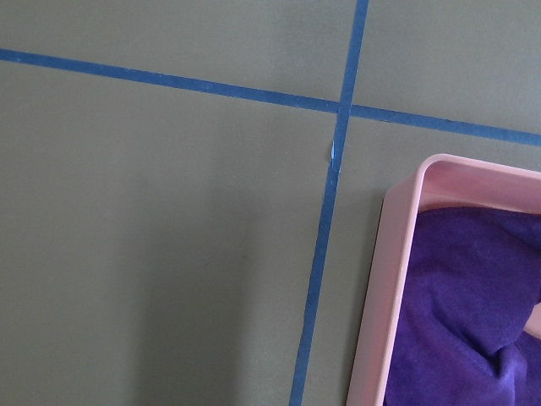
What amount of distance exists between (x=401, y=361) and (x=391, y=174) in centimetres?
14.9

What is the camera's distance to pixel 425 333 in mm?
284

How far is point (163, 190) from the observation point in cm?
33.5

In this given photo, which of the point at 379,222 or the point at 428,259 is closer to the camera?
the point at 428,259

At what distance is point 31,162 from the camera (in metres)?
0.339

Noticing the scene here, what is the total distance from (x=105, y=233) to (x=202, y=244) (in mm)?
84

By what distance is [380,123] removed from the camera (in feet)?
1.098

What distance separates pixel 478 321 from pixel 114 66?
35.6 centimetres

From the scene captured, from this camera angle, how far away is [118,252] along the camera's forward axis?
0.335 m

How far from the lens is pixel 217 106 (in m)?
0.338

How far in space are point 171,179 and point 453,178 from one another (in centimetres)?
22.3

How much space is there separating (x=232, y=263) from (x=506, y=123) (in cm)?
26.3

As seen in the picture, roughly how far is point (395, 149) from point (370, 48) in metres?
0.090

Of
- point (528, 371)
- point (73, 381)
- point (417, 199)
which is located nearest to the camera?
point (417, 199)

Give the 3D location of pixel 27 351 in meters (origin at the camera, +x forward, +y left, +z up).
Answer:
(0.333, 0.209, -0.128)

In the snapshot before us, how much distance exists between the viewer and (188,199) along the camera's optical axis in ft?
1.099

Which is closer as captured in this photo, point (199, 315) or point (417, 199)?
point (417, 199)

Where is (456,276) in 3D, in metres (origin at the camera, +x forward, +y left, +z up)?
(0.295, -0.140, -0.056)

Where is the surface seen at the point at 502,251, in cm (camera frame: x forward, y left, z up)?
(30.5, -18.0, -3.9)

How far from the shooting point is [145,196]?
33.6cm

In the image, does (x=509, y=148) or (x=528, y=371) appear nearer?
(x=528, y=371)

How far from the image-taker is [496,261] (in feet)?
0.990

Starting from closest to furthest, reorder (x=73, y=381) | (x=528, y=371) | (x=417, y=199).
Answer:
(x=417, y=199)
(x=528, y=371)
(x=73, y=381)
